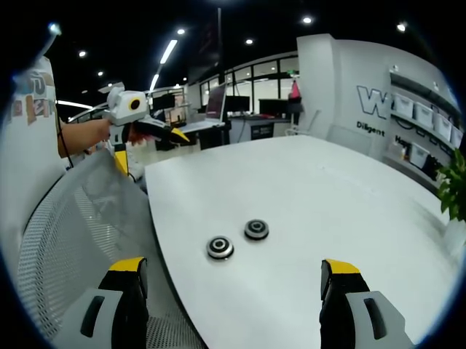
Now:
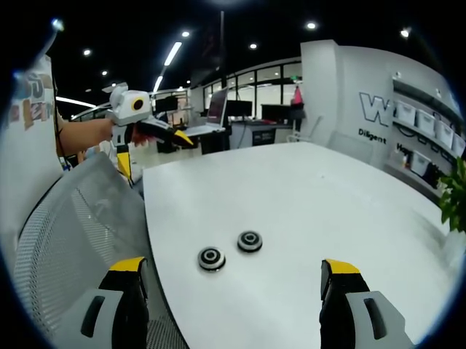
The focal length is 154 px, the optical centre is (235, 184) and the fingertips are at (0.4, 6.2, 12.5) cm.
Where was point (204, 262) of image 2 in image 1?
[213, 250]
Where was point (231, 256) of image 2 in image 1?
[239, 244]
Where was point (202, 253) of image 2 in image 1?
[210, 242]
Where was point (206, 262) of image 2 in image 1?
[215, 250]
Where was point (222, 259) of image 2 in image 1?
[230, 247]
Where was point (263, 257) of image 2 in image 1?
[270, 245]
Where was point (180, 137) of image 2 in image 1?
[177, 134]
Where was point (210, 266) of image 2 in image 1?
[218, 255]
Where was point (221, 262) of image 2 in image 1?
[229, 251]
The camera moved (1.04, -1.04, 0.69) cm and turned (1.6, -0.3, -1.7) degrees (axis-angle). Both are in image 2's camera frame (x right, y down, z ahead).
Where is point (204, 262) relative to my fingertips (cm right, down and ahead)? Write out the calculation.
In image 1: (213, 250)
Lens distortion: too large to triangulate
Estimated depth ≈ 20.7 cm
Right of the camera ≈ -4.5 cm
Down from the camera ≈ 11.7 cm
From the fingertips = (right, down, depth) - fingertips = (-4.5, 11.7, 20.7) - (0.4, 6.2, 12.5) = (-4.9, 5.5, 8.2) cm
Between the fingers? no
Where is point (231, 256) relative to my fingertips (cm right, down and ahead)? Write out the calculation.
In image 1: (239, 244)
Lens distortion: small
Corrected for the turn = (239, 244) rotated by (-1.6, 0.3, 1.7) degrees = (238, 249)
Parallax in x = 238 - 231 = 7 px, too small to triangulate
Estimated depth ≈ 23.8 cm
Right of the camera ≈ -0.7 cm
Down from the camera ≈ 12.1 cm
From the fingertips = (right, down, depth) - fingertips = (-0.7, 12.1, 23.8) - (0.4, 6.2, 12.5) = (-1.1, 5.9, 11.3) cm
Between the fingers? no
